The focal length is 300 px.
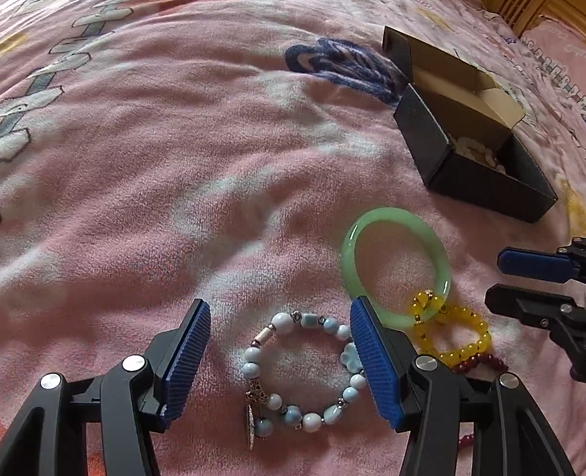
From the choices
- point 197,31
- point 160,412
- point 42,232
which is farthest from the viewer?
point 197,31

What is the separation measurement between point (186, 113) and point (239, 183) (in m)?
0.074

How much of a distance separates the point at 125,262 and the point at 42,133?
0.416 feet

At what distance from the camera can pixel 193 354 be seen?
0.094 meters

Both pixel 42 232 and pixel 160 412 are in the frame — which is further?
pixel 42 232

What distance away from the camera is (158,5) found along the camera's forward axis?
0.882ft

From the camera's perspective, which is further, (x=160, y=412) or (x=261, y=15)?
(x=261, y=15)

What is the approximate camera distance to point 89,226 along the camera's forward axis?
13.3cm

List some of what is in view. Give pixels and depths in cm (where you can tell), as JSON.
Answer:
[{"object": "open black box", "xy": [469, 157]}, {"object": "green jade bangle", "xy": [394, 266]}, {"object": "yellow bead bracelet", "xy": [457, 335]}, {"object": "pink patterned blanket", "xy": [133, 142], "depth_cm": 16.5}, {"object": "pale blue bead bracelet", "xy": [302, 374]}, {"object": "dark red bead bracelet", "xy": [481, 361]}]

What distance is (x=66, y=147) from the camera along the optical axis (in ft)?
0.488

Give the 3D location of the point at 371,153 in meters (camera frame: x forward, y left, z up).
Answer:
(0.203, -0.056, 0.060)

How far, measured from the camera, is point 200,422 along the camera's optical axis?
10.7 cm

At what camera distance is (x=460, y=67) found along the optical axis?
30.2cm

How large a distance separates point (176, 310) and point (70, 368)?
2.49 inches

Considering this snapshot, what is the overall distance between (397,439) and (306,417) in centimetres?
5.2

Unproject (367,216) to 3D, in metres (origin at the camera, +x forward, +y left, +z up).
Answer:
(0.177, -0.045, 0.013)

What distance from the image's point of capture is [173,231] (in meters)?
0.145

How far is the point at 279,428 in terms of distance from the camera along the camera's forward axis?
0.115 m
